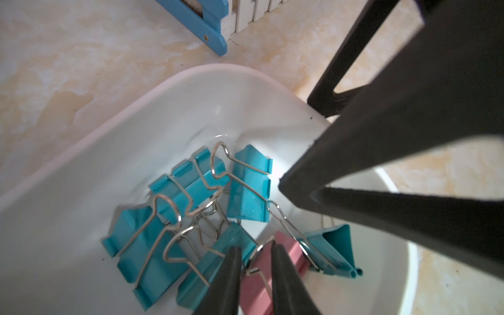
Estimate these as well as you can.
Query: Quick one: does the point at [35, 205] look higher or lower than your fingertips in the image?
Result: higher
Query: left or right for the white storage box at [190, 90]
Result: left
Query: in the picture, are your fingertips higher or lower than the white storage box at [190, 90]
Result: lower
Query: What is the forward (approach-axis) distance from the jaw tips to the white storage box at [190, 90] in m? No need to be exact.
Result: 0.06
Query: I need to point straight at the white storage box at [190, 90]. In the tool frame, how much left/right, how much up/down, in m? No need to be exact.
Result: left: 0.04, up: 0.07
